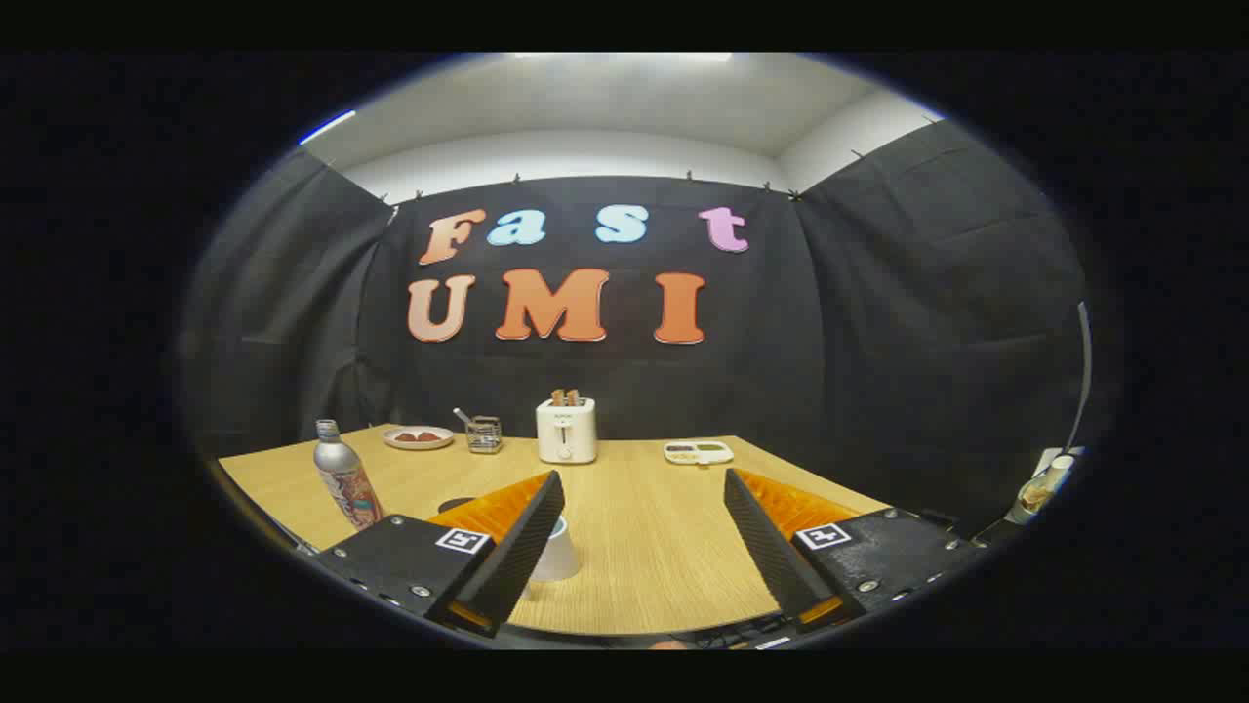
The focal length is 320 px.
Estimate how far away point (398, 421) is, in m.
0.90
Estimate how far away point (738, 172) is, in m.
1.48
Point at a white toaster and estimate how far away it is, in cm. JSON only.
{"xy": [566, 421], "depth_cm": 64.1}
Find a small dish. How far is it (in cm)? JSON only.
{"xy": [392, 437], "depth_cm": 66.2}
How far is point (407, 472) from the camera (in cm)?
49.3
